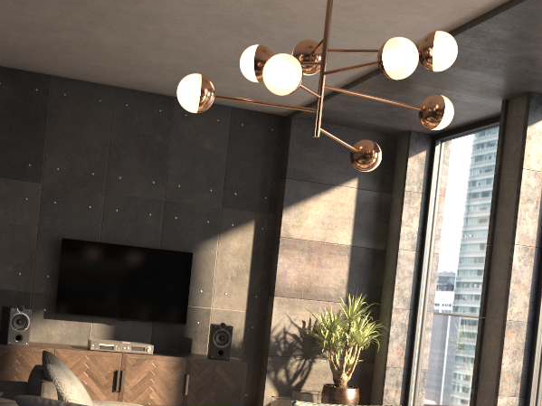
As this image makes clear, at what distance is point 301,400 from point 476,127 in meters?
3.53

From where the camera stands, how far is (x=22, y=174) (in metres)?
7.50

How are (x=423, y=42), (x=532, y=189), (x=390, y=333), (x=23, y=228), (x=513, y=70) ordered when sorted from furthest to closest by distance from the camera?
1. (x=390, y=333)
2. (x=23, y=228)
3. (x=532, y=189)
4. (x=513, y=70)
5. (x=423, y=42)

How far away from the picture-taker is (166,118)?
7.99m

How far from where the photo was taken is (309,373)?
8069 millimetres

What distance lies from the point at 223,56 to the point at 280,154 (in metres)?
1.99

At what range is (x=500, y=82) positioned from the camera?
248 inches

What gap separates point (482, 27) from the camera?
5.19 meters

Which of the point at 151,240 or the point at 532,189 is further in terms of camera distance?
the point at 151,240

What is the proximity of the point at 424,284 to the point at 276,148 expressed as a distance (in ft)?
6.74

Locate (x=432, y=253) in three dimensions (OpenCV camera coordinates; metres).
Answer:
(1.62, 0.51, 8.08)

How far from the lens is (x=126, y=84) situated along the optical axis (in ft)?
25.4

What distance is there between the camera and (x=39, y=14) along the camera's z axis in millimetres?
5941

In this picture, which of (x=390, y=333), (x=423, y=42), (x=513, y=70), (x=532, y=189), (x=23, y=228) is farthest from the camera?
(x=390, y=333)

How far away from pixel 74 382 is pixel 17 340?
10.2ft

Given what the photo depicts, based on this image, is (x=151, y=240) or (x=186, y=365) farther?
(x=151, y=240)

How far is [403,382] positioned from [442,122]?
4266mm

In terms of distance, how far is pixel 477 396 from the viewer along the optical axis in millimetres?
6508

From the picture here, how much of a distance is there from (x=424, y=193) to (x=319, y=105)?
430cm

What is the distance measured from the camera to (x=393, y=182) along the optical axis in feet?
28.0

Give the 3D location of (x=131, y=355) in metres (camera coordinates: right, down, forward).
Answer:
(-1.27, 1.39, 7.17)

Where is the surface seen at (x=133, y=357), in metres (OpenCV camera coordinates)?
(-1.26, 1.41, 7.18)

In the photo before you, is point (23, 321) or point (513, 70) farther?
point (23, 321)
